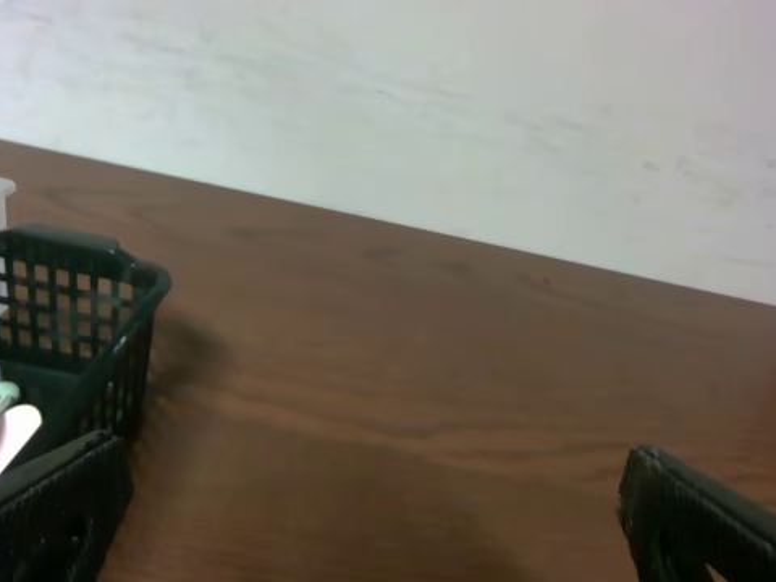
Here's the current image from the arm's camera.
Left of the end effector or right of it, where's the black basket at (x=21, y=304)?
The black basket at (x=21, y=304)? left.
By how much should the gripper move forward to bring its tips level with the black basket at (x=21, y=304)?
About 196mm along the axis.
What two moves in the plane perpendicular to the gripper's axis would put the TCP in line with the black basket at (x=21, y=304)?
The gripper should go 202mm to the left and 62mm down.
